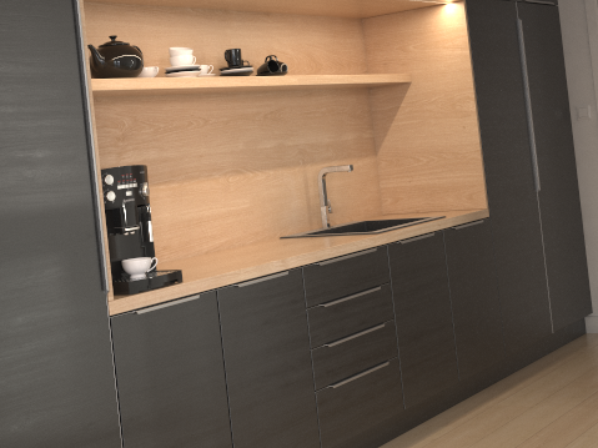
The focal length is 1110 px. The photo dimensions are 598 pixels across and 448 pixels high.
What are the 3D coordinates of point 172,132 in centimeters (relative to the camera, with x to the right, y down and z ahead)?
(-51, -37, 446)

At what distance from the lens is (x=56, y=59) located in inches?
125

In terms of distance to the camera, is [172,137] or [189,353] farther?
[172,137]

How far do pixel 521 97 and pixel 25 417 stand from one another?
3.59 meters

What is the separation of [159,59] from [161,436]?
5.31 ft

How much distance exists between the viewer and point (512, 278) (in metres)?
5.62

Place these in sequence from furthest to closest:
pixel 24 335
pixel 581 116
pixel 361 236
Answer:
pixel 581 116 → pixel 361 236 → pixel 24 335

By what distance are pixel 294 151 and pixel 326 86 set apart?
0.34 metres

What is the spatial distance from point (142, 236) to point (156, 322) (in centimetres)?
32

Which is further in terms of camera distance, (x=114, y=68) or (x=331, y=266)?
(x=331, y=266)

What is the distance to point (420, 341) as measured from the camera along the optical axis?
482cm

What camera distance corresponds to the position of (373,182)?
571cm

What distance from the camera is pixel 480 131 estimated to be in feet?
17.8

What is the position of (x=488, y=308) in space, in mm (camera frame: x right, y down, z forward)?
(909, 403, 5378)

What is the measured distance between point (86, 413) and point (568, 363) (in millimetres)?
3213

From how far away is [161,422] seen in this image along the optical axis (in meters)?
3.48

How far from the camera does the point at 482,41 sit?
18.0ft

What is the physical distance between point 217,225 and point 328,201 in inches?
28.7

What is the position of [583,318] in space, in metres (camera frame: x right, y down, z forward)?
(1.64, 0.54, 6.48)

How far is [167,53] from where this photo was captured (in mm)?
4458

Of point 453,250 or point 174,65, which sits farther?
point 453,250

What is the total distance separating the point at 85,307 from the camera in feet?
10.6

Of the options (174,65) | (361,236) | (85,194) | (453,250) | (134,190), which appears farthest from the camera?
(453,250)
